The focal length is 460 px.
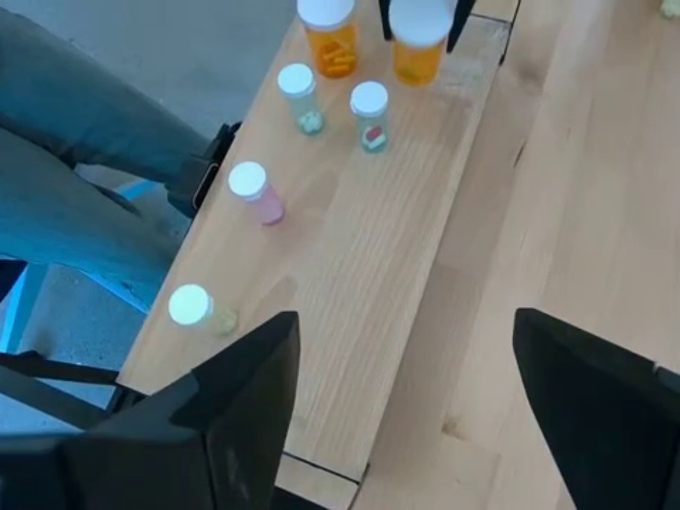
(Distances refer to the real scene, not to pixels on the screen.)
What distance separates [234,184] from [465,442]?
25.8 centimetres

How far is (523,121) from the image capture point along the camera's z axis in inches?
16.66

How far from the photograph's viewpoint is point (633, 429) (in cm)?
6.5

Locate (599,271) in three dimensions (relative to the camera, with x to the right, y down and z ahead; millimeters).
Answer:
(219, 14, 370)

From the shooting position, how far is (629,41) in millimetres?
432

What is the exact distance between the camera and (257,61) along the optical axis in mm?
1497

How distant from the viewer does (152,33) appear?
160.5cm

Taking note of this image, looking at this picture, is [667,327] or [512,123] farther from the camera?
[512,123]

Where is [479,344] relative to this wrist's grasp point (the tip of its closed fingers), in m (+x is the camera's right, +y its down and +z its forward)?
(0.096, 0.056, 0.260)

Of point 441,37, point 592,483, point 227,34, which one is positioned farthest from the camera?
point 227,34

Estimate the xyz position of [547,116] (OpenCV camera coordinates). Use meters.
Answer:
(0.198, -0.131, 0.420)

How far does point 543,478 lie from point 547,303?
133 mm

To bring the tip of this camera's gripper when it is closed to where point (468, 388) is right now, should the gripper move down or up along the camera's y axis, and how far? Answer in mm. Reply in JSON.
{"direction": "down", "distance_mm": 89}

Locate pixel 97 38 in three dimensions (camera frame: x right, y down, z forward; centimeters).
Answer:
(-84.0, -75.0, 163.4)

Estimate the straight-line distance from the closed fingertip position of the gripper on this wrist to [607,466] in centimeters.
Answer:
4.8

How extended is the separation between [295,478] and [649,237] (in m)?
0.34

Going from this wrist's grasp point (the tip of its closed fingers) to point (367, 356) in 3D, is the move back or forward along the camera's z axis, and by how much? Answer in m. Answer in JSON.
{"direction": "forward", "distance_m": 0.226}

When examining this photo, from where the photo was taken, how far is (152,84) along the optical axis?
153.3 cm

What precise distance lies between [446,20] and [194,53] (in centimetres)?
145.6

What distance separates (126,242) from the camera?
0.77 metres

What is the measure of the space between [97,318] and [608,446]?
139.5 centimetres

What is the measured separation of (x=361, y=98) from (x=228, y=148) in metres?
0.15

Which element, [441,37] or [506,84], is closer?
[441,37]

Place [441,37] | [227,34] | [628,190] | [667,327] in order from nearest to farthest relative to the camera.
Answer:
[441,37]
[667,327]
[628,190]
[227,34]

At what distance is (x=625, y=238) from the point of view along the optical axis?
1.230ft

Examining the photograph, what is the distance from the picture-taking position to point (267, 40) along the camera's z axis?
4.979ft
